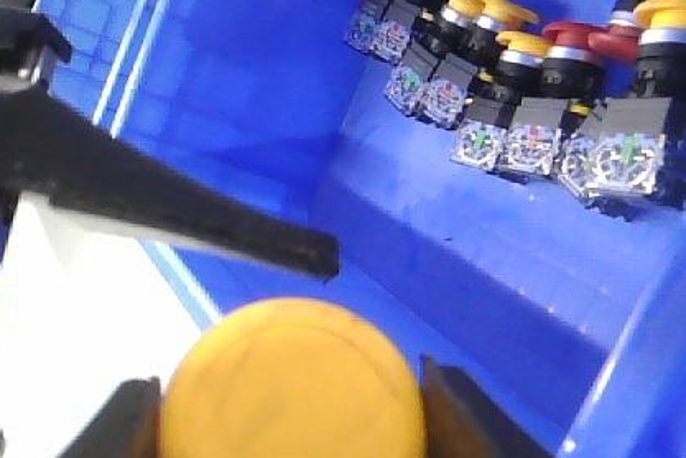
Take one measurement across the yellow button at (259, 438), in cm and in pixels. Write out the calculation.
Physical span ≈ 3.4 cm
Endpoints: (162, 438), (423, 438)
Apparent span = 423 − 162 = 261 px
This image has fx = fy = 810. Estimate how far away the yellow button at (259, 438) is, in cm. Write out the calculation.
Depth = focal length × physical span ÷ apparent span = 810 × 3.4 ÷ 261 = 10.6 cm
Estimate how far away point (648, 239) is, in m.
0.360
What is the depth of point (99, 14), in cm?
96.8
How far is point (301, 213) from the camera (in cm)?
61.7
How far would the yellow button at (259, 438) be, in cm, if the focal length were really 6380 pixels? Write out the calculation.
Depth = focal length × physical span ÷ apparent span = 6380 × 3.4 ÷ 261 = 83.1 cm
